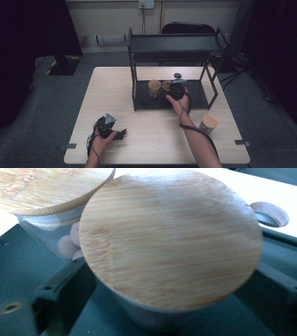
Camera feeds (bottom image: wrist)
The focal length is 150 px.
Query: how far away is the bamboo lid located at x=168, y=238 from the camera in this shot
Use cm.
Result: The camera is 4.8 centimeters from the bamboo lid located at x=168, y=238.
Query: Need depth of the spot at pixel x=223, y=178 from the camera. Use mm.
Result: The depth is 239 millimeters.
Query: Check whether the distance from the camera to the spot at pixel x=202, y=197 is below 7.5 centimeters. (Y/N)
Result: Y
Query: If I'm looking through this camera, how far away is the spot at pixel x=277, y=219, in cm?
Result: Its depth is about 20.2 centimeters.
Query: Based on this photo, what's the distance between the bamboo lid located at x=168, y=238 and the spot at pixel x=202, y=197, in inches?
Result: Straight line: 1.0 inches.
